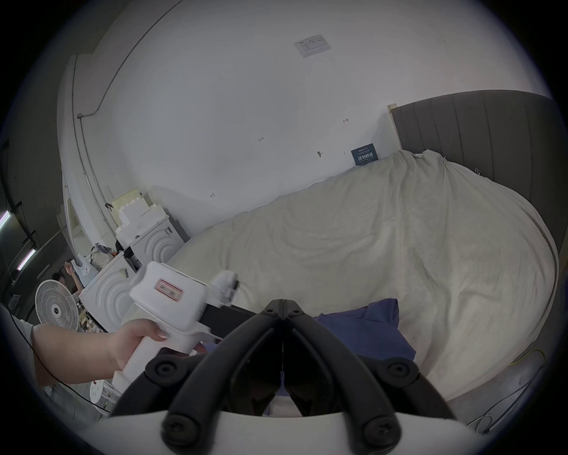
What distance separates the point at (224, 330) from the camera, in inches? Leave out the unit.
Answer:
5.9
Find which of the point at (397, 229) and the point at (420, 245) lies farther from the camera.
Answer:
point at (397, 229)
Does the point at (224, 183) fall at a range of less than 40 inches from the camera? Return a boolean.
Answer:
False
